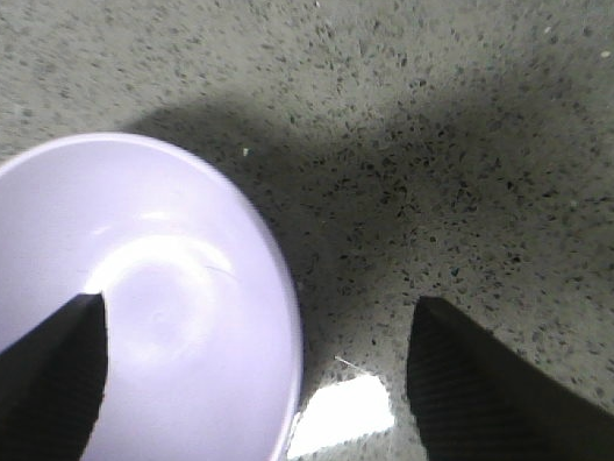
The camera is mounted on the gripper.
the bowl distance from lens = 20.7 centimetres
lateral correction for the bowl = 4.8 centimetres left
